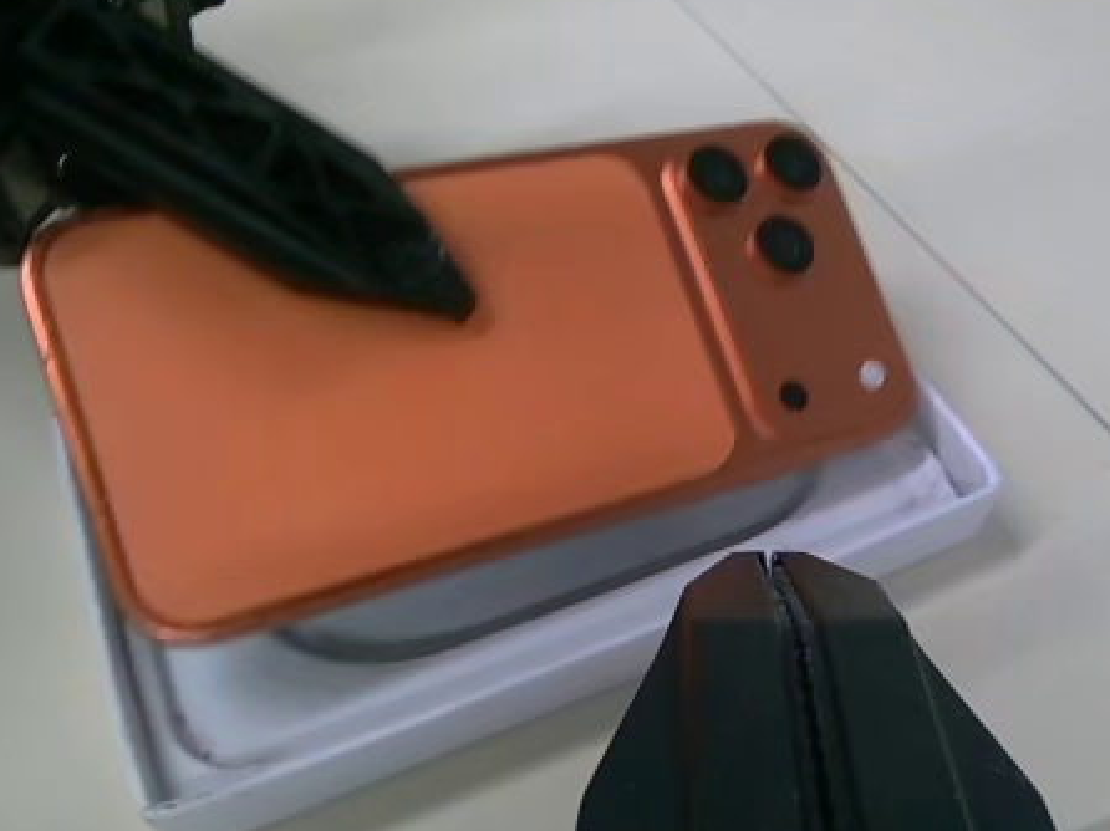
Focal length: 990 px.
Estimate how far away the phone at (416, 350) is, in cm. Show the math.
True span ≈ 15.5 cm
Edge pixels: (70, 455), (849, 220)
Span in pixels = √((849 − 70)² + (455 − 220)²) = 814 px
Depth = focal length × true span / span in pixels = 990 × 15.5 / 814 = 18.9 cm
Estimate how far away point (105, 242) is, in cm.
15.5
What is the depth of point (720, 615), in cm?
7.7
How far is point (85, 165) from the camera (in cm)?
15.5
